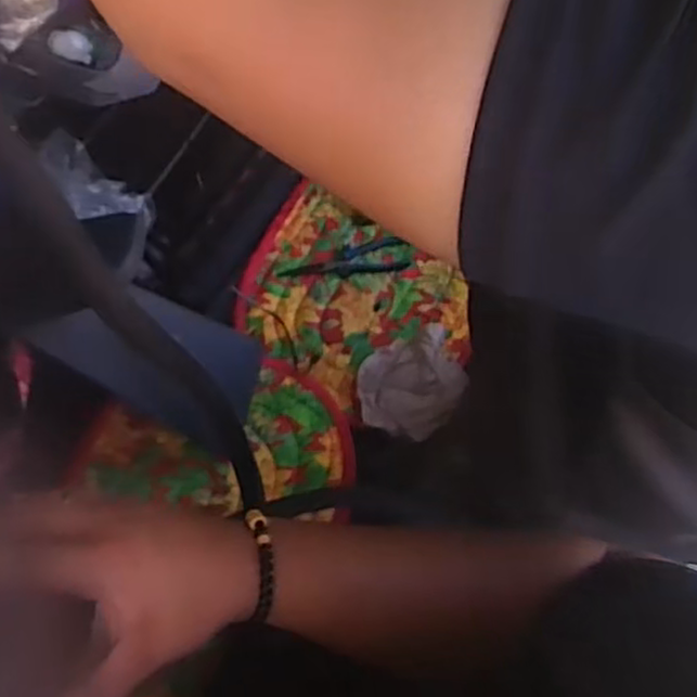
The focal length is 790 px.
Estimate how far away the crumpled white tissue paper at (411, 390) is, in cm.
106.4
